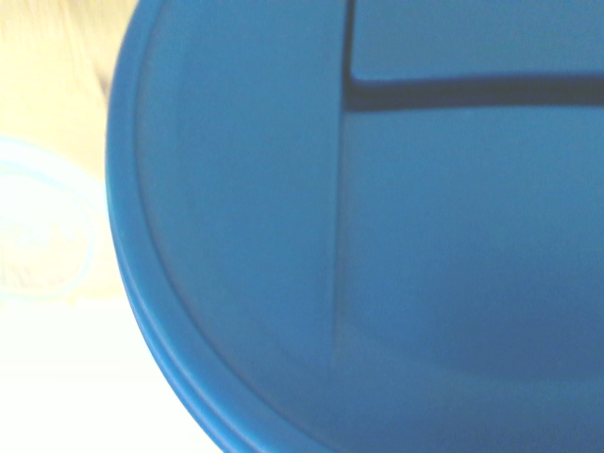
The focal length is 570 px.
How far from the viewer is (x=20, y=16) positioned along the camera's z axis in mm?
287

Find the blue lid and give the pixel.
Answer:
(378, 237)

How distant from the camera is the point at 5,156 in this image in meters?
0.309

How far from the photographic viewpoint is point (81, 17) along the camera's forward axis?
11.45 inches

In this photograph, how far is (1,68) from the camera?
294mm

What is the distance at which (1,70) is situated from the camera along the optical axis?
294 millimetres

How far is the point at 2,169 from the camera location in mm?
311
